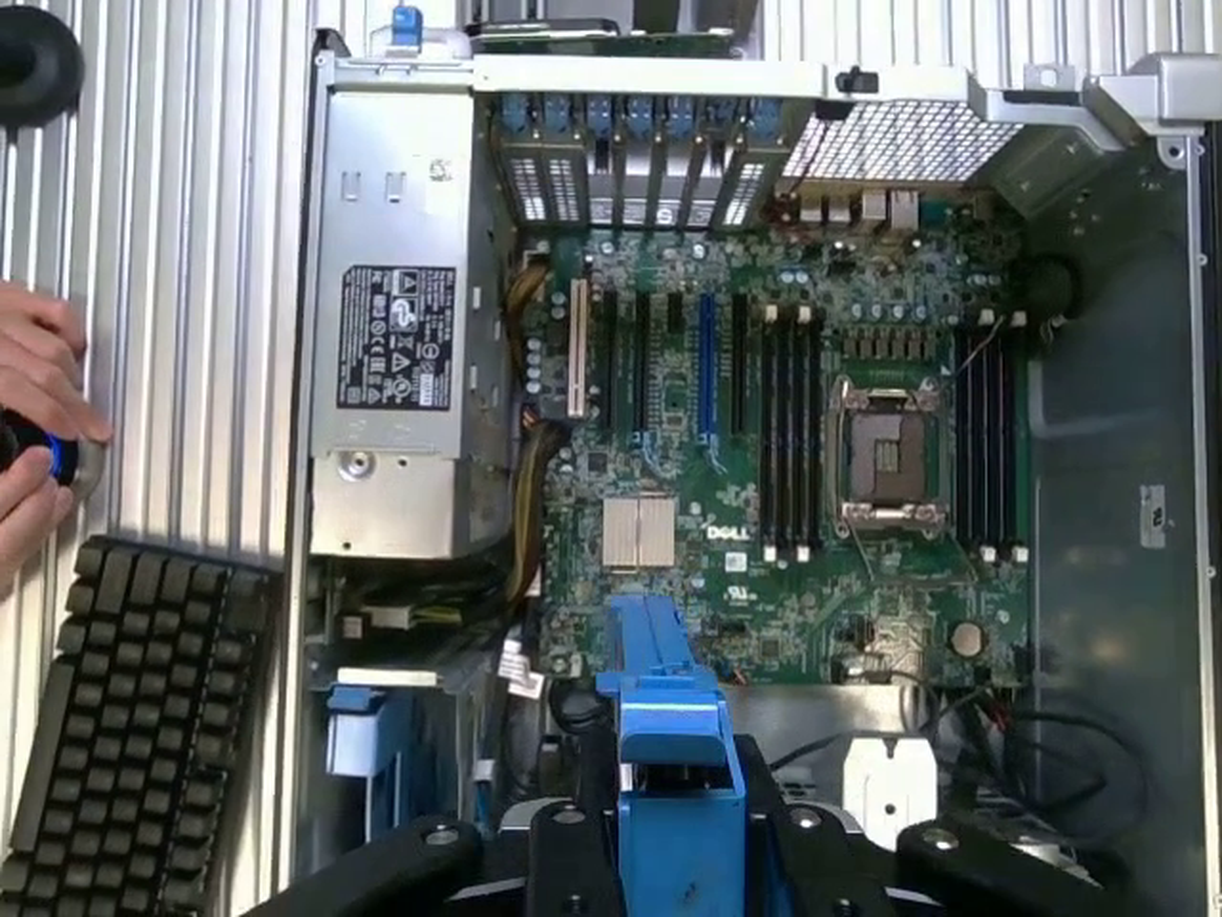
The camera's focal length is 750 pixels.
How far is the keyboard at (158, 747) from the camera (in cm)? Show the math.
True size ≈ 12.1 cm
Endpoints: (40, 720), (232, 765)
Size in the image = √((232 - 40)² + (765 - 720)²) = 197 px
Distance = focal length × true size / size in the image = 750 × 12.1 / 197 = 46.1 cm
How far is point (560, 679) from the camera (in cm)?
47.1
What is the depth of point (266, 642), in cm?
47.9
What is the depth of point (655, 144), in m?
0.379
